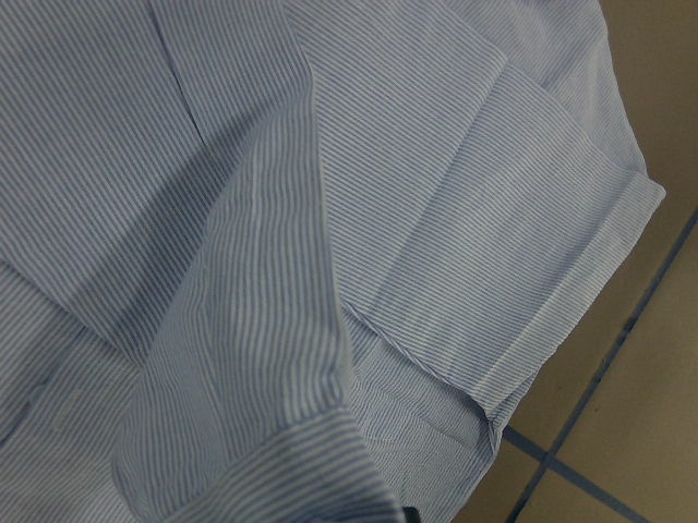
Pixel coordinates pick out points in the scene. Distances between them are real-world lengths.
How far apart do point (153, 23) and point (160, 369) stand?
5.89 inches

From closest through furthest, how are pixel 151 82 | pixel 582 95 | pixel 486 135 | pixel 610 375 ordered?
pixel 151 82, pixel 486 135, pixel 582 95, pixel 610 375

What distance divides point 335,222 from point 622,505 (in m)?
0.402

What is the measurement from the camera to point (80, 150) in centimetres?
21.7

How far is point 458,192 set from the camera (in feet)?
1.020

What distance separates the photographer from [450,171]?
307 mm

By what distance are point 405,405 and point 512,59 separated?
0.749ft

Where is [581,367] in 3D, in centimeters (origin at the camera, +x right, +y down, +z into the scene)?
(18.5, 8.2, 40.3)

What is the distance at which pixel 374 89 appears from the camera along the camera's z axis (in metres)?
0.275

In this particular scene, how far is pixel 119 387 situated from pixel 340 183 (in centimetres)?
15.2

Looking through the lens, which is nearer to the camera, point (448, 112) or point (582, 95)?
point (448, 112)

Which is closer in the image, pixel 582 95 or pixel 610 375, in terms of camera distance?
pixel 582 95

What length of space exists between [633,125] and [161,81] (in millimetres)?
333

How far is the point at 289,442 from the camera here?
0.528 ft

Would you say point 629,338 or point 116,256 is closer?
point 116,256

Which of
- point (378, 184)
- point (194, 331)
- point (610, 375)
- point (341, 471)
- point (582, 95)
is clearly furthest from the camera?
point (610, 375)

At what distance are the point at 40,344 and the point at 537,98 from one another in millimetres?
311

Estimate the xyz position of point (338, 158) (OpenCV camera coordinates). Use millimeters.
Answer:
(-6, -57, 274)

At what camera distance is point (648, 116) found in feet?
1.256

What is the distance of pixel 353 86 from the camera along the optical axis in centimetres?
26.9

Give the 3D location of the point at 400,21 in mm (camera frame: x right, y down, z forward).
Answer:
(28, -133, 276)

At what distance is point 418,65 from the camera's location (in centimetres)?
28.5

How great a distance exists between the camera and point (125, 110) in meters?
0.222
